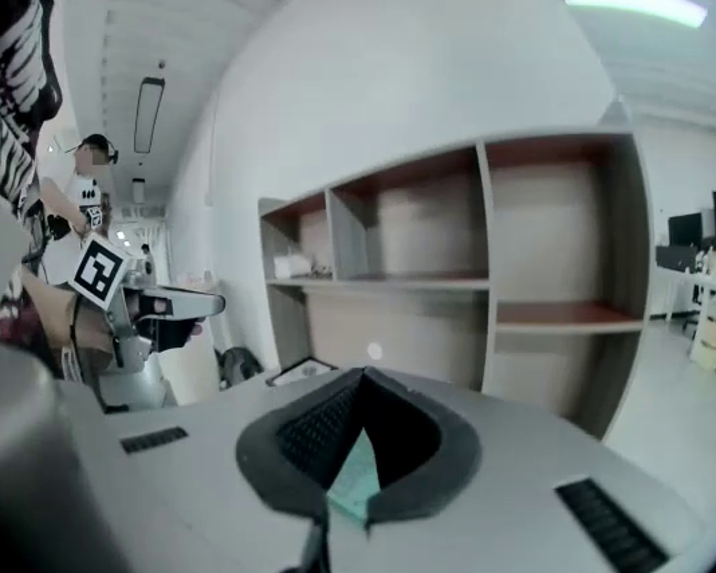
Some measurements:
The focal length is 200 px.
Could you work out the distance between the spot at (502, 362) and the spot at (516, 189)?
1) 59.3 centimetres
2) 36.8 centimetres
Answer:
2
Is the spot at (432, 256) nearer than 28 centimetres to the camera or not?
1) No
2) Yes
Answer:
1
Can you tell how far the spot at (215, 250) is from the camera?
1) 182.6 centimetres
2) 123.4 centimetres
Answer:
2
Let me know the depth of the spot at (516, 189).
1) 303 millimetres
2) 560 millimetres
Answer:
1
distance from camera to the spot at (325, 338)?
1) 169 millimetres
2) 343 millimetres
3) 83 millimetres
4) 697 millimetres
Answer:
4
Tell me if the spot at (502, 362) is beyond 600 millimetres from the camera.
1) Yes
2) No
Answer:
2
